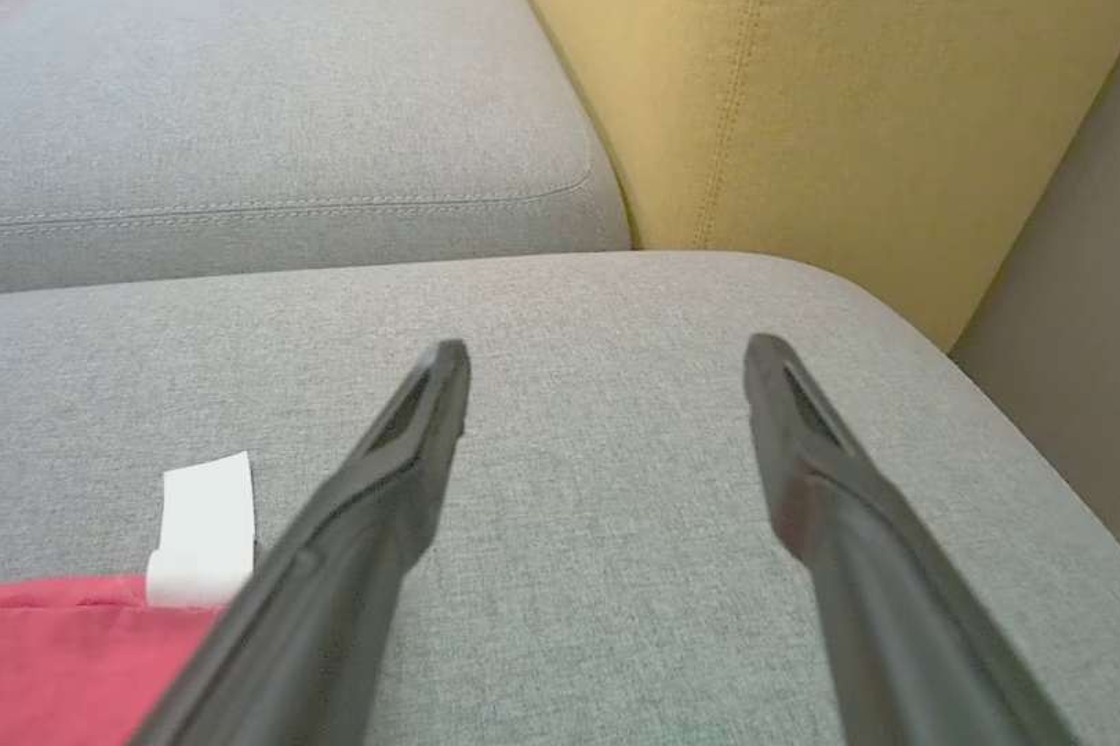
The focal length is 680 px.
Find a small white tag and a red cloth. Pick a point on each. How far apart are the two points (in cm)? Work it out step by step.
Small white tag: pixel (199, 564), depth ≈ 19.1 cm
Red cloth: pixel (39, 661), depth ≈ 16.2 cm
Gap across the image ≈ 2.9 cm
Depth gap = 19.1 - 16.2 = 2.9 cm
Straight-line distance = √(gap across the image² + depth gap²) = √(2.9² + 2.9²) = 4.1 cm
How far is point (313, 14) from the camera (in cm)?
61.4
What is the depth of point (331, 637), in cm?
6.3
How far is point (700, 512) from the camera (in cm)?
22.9
